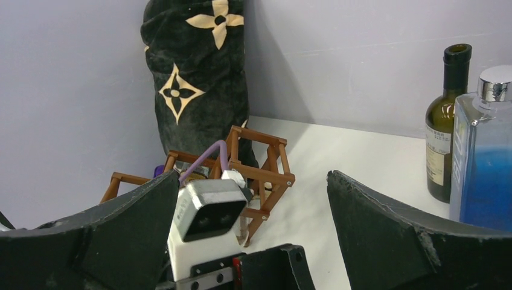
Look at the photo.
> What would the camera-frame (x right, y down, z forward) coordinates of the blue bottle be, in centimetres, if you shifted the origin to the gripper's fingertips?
[28.3, 4.6, 17.3]
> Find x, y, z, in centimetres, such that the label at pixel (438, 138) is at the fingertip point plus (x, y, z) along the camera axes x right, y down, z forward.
[29.1, -2.8, 26.0]
